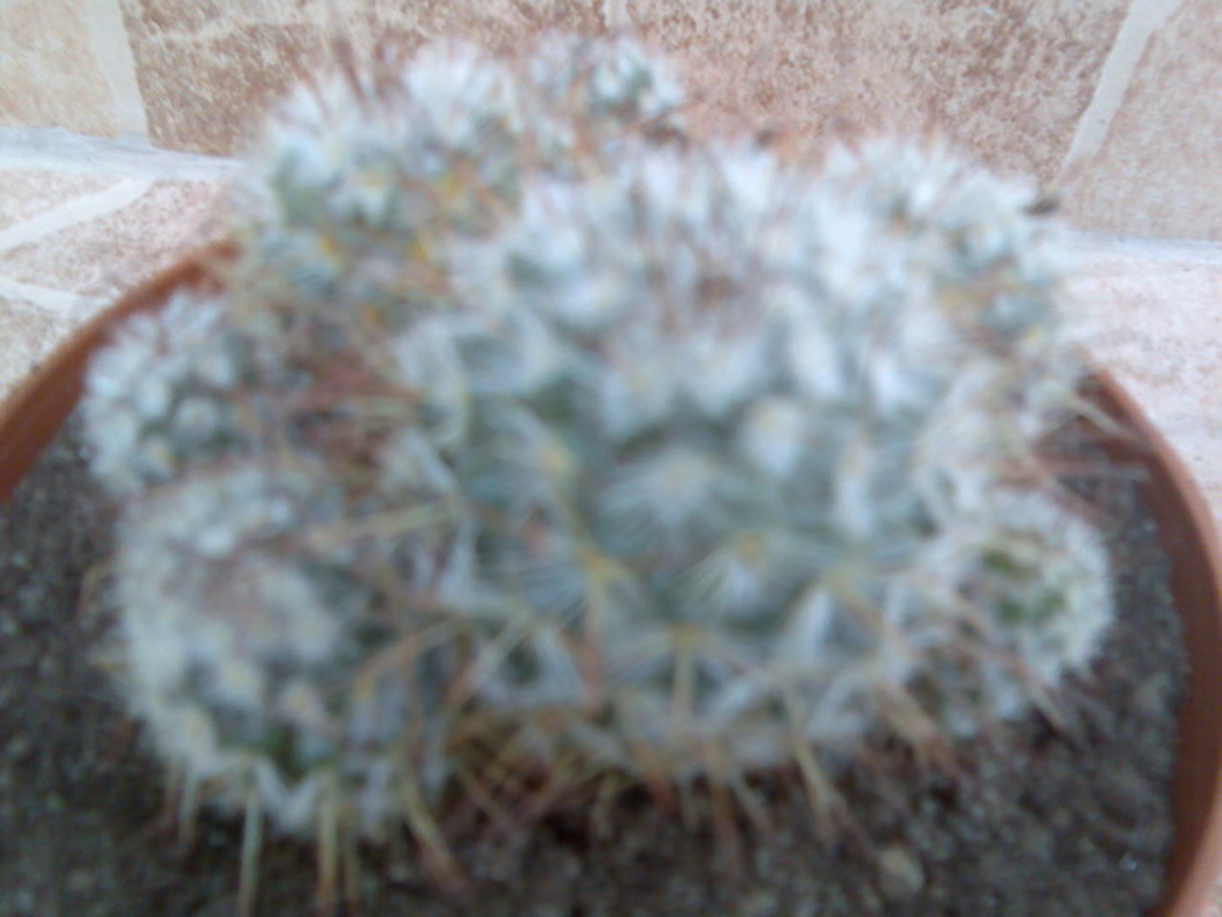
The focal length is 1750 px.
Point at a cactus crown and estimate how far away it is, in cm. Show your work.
Location: (587, 451)
Opposite edges: (119, 493), (1069, 409)
Size in pixels = √((1069 - 119)² + (493 - 409)²) = 954 px
Real size ≈ 10.0 cm
Distance = focal length · real size / size in pixels = 1750 · 10.0 / 954 = 18.3 cm
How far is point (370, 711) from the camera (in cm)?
18.1
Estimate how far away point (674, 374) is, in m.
0.17
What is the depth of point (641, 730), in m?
0.18
